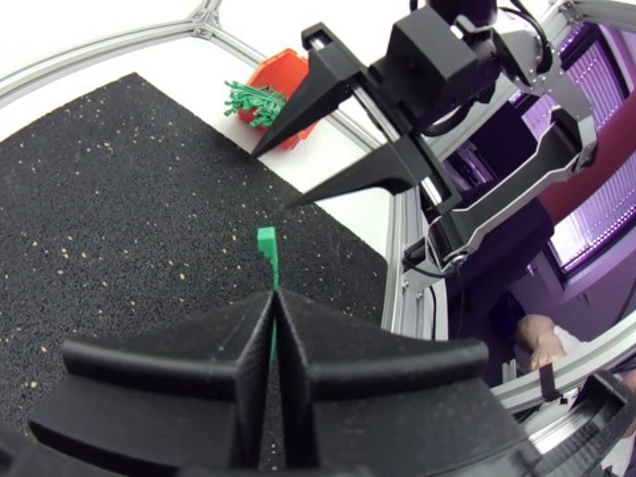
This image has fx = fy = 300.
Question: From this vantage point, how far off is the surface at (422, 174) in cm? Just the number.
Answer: 17.7

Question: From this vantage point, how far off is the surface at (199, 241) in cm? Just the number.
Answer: 33.4

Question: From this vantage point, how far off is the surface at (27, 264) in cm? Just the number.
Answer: 18.6

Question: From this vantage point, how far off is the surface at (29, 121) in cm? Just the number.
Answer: 24.5

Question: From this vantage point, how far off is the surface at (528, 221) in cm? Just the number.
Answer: 93.5

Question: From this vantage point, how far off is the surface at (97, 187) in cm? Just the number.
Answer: 27.5

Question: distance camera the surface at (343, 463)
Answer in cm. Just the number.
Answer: 2.9

